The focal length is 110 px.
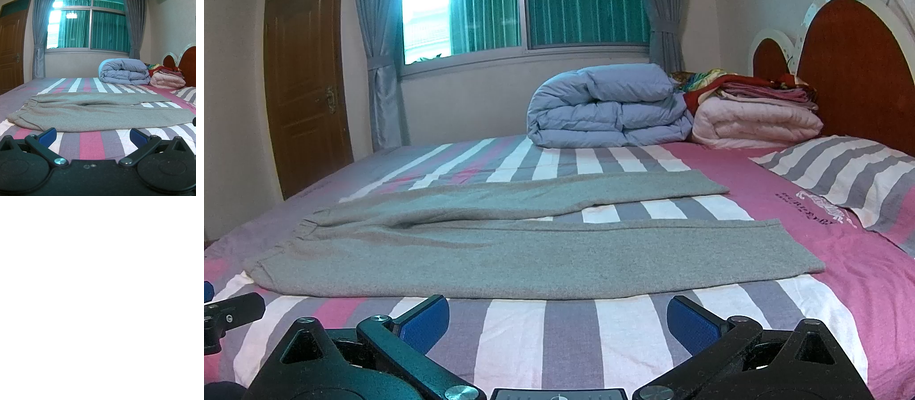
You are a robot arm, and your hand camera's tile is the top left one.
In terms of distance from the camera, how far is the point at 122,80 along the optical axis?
41.81 inches

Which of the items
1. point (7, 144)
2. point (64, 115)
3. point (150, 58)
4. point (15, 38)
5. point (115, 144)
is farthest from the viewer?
point (150, 58)

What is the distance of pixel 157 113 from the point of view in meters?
0.434

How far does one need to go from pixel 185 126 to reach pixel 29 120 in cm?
55.5

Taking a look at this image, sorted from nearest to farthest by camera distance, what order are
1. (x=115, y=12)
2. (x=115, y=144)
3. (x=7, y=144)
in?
(x=7, y=144), (x=115, y=144), (x=115, y=12)

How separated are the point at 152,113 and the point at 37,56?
173.5cm

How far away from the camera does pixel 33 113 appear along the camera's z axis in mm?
371

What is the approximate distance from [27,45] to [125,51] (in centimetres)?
175.4

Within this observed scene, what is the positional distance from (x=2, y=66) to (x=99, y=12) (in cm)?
206.1

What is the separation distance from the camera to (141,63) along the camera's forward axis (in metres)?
1.039

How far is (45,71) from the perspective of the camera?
170.3 cm

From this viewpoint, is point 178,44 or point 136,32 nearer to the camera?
point 178,44

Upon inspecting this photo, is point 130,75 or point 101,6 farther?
point 101,6

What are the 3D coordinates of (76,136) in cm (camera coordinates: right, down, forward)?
(-5.4, 9.6, 26.6)

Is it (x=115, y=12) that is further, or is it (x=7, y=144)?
(x=115, y=12)

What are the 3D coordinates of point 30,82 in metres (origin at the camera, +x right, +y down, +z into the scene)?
(-0.691, -0.162, 1.000)

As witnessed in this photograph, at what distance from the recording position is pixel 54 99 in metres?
0.522

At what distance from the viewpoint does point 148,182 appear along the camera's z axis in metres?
0.038

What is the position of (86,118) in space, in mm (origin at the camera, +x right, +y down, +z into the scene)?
(-38, 69, 364)

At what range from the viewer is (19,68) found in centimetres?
156.8

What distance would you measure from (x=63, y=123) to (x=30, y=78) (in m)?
1.775

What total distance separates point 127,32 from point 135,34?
0.218 m

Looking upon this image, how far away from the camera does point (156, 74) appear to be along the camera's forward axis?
102.2 centimetres
